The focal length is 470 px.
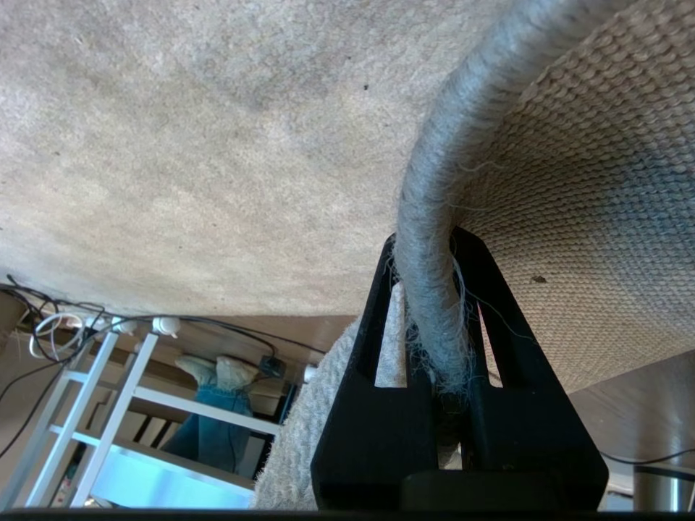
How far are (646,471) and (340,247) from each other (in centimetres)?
129.1

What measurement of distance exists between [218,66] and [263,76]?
2.4cm

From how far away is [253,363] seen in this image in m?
1.37

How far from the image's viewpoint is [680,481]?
1.14 metres

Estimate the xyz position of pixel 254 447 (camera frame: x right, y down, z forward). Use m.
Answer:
(-0.300, 0.615, 1.569)

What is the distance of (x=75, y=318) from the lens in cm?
127.4

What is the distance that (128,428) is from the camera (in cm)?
222.8

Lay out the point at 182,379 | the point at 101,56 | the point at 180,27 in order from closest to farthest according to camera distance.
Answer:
1. the point at 180,27
2. the point at 101,56
3. the point at 182,379

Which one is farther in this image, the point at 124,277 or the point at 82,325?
the point at 82,325

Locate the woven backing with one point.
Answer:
[653,180]

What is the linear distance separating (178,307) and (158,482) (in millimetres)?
647

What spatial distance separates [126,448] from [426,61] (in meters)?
1.34

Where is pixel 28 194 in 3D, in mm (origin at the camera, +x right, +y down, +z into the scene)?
(-333, -70, 527)

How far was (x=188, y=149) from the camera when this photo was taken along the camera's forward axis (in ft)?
1.11

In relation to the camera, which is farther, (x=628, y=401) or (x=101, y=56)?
(x=628, y=401)

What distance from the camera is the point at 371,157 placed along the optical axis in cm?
28.4

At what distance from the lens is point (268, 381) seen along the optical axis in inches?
58.62

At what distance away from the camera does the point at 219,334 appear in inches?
42.02
